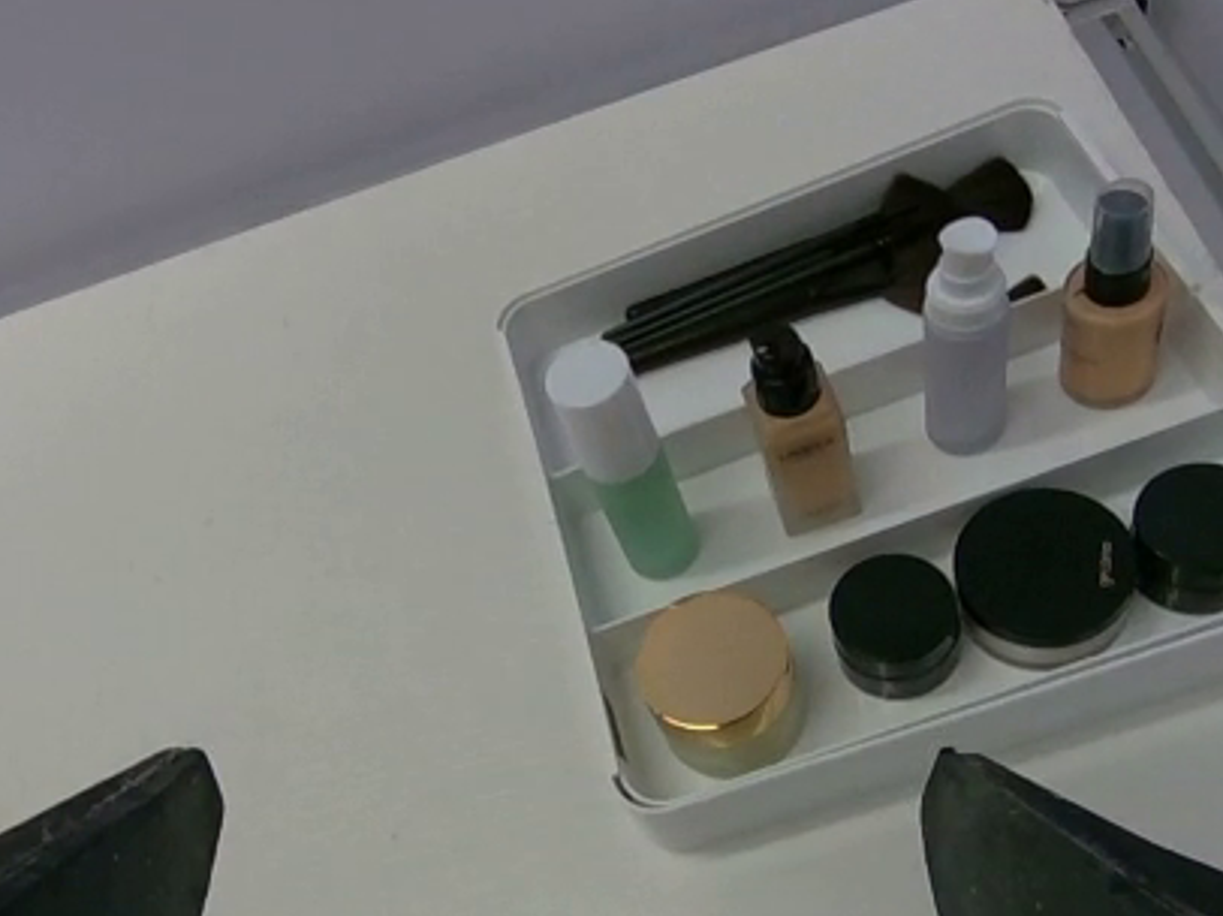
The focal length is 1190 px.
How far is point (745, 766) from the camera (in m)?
0.432
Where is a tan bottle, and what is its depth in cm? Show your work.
Pixel: (796, 414)
Opposite edges: (756, 438), (843, 413)
Apparent size = √((843 - 756)² + (438 - 413)²) = 91 px
Real size ≈ 3.2 cm
Depth = focal length · real size / apparent size = 1190 · 3.2 / 91 = 41.8 cm
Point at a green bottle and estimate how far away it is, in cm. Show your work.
Pixel: (616, 444)
Opposite edges: (586, 475), (662, 444)
Apparent size = √((662 - 586)² + (475 - 444)²) = 82 px
Real size ≈ 3.0 cm
Depth = focal length · real size / apparent size = 1190 · 3.0 / 82 = 43.5 cm
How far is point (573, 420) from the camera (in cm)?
40.6
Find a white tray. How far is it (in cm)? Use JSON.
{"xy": [1212, 411], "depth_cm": 42.7}
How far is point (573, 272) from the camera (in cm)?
60.8
